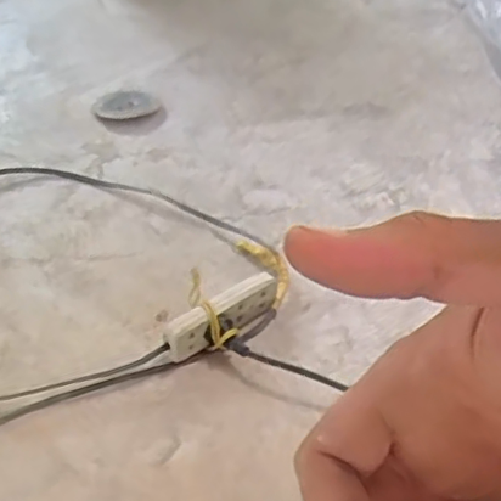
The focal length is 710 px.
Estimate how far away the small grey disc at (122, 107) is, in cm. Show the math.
Endpoints: (92, 108), (160, 102)
Physical size: about 10.8 cm
Apparent size = sqrt((160 - 92)^2 + (108 - 102)^2) = 68 px
Depth = focal length * physical size / apparent size = 710 * 10.8 / 68 = 112.8 cm
